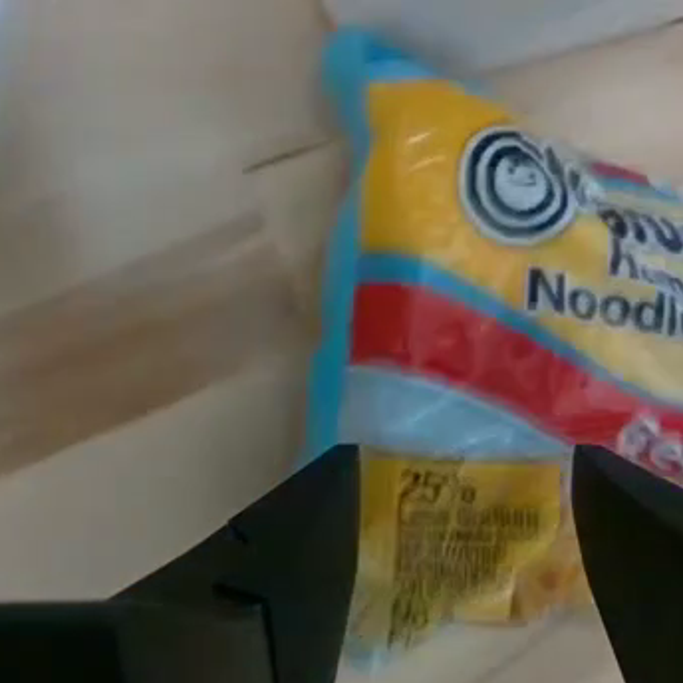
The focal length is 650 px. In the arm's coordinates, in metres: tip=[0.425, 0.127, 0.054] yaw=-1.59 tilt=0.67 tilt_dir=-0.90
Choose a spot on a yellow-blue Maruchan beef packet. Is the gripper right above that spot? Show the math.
Yellow-blue Maruchan beef packet: at (552, 318)
Going straight down, the gripper lands at: (446, 472)
Gap right in the picture ≈ 0.020 m
Gap up in the picture ≈ 0.028 m
Picture right, in the arm's axes = (cos(yaw), sin(yaw)) = (cos(-1.59), sin(-1.59)) = (-0.019, -1.000)
Picture up, in the arm's axes = (-sin(yaw), cos(yaw)) = (1.000, -0.019)
Move = gap right × picture right + gap up × picture up = 0.020 × (-0.019, -1.000) + 0.028 × (1.000, -0.019) = (0.028, -0.021) m
New position = tip + move = (0.425, 0.127) + (0.028, -0.021) = (0.453, 0.106) m
Distance to move = √(0.028² + (-0.021)²) = 0.035 m
Lined up (within 0.02 m)? 0.035 ≥ 0.02, so no
